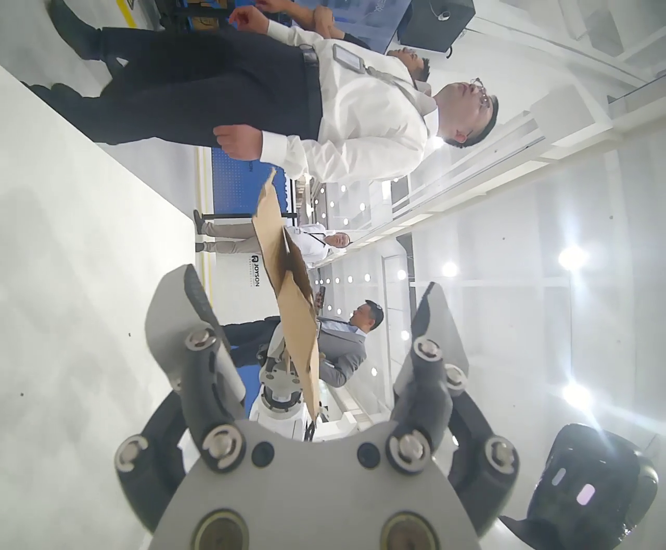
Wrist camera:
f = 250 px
- Camera-to-pixel 418,250 range, in feet?
- 18.4 ft.
- Please tell me the depth of pixel 63,391 as seen from the camera. [feet]
- 0.8 ft.
- Camera distance of pixel 131,148, in feet?
- 4.8 ft.
- Compute the depth of pixel 389,191 in camera coordinates. [feet]
- 19.3 ft.
- Measure the straight-line distance from pixel 413,188 to pixel 418,250. [feet]
- 4.4 ft.
- Is pixel 413,188 nearer to the camera than pixel 387,30, or the other way round?
- Pixel 387,30.
